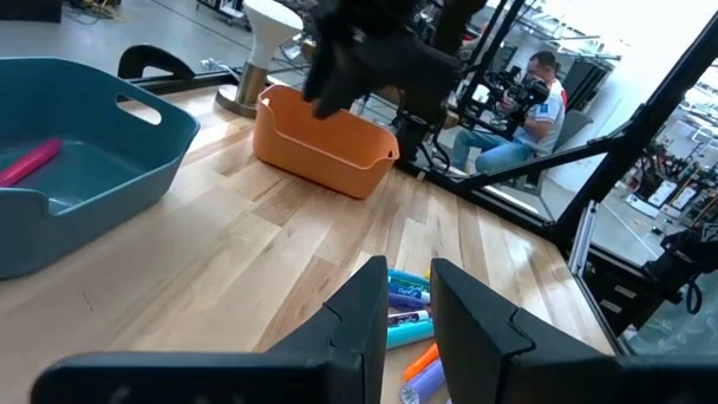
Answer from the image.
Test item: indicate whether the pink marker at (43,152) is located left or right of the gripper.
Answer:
left
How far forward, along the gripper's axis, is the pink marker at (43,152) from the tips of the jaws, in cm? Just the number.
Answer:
23.3
